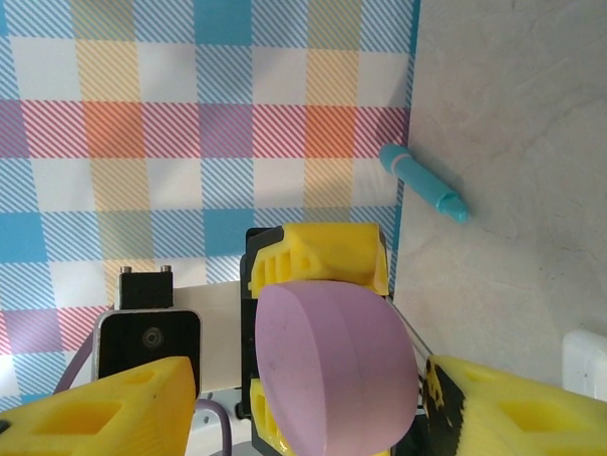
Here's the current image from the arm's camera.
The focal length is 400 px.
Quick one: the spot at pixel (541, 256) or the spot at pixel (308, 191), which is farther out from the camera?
the spot at pixel (308, 191)

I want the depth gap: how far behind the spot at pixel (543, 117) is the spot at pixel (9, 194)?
268 millimeters

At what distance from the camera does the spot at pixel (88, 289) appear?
684 millimeters

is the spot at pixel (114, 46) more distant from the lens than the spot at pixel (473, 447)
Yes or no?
yes

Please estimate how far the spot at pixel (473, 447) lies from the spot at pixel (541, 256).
351 millimeters

